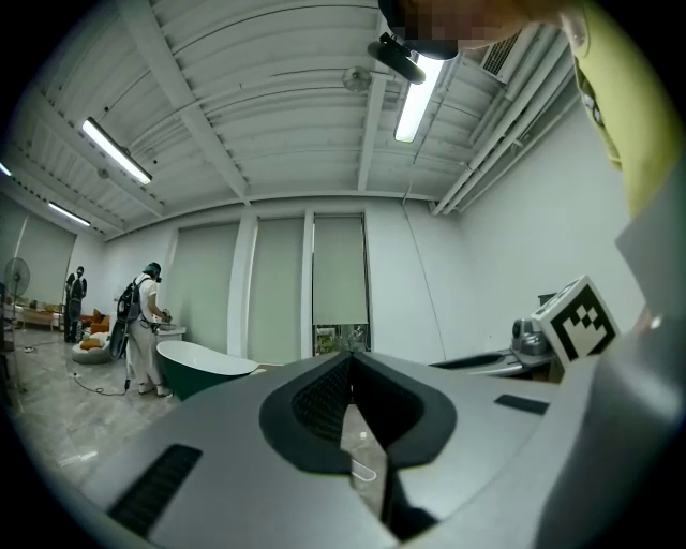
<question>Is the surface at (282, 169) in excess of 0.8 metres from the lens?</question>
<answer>yep</answer>
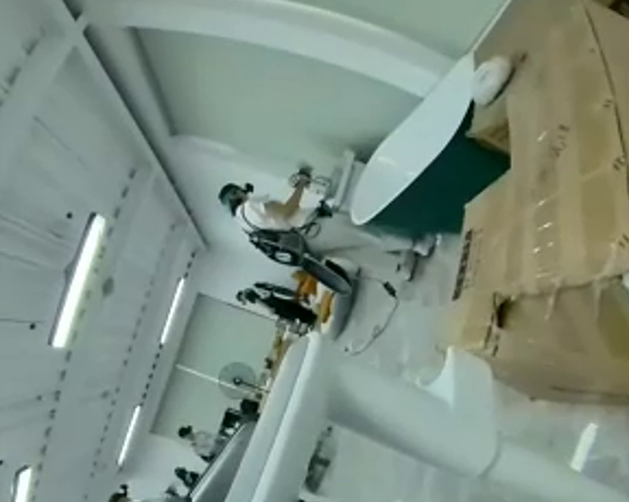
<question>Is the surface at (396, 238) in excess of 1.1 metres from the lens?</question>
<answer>yep</answer>
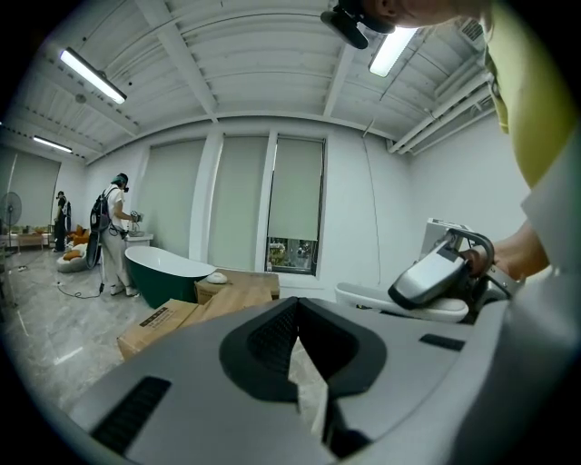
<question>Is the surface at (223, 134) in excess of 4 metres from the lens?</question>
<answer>nope</answer>
